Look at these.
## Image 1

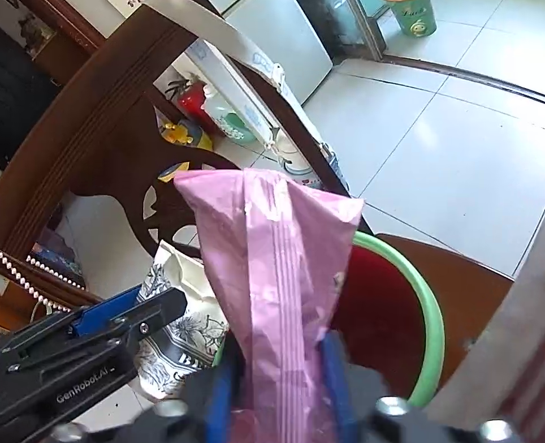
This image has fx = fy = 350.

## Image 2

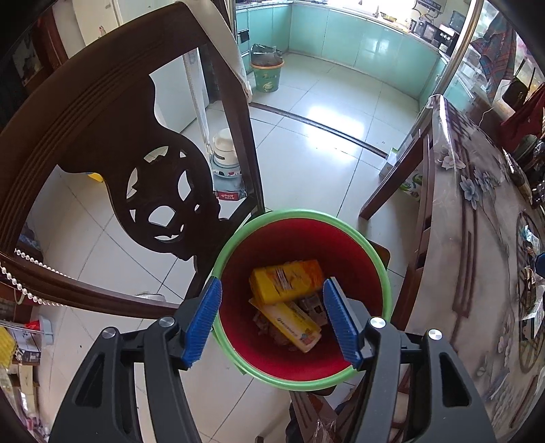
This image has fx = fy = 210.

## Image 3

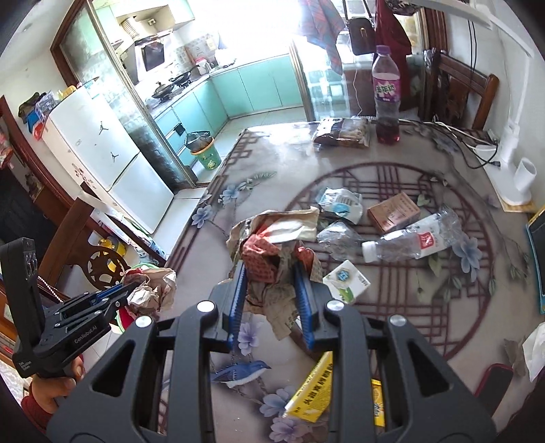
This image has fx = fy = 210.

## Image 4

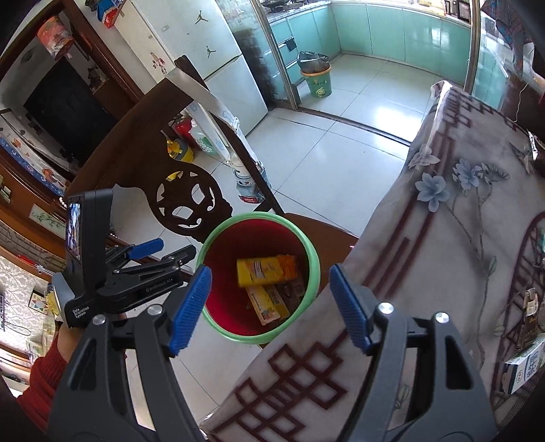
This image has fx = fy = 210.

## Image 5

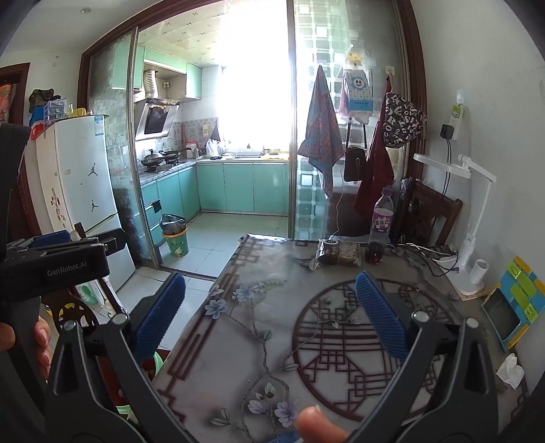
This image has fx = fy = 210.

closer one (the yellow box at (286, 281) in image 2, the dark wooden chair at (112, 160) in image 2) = dark wooden chair
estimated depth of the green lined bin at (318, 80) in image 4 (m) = 1.4
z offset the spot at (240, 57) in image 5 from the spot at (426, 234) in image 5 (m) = 1.7
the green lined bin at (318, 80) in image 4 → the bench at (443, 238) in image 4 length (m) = 1.7
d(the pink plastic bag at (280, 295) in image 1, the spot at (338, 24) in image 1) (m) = 1.8
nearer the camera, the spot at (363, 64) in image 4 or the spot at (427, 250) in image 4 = spot at (427, 250) in image 4
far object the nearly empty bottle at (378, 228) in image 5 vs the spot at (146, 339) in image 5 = nearly empty bottle at (378, 228) in image 5
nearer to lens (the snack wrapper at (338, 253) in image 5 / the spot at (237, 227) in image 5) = snack wrapper at (338, 253) in image 5
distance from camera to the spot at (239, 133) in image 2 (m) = 0.3
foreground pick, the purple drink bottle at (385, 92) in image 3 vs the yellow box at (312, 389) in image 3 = yellow box
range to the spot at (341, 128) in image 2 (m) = 1.3
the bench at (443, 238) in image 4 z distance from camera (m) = 0.2
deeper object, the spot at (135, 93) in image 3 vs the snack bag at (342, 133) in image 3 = spot at (135, 93) in image 3
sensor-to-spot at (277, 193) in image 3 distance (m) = 0.5
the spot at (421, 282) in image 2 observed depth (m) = 0.2
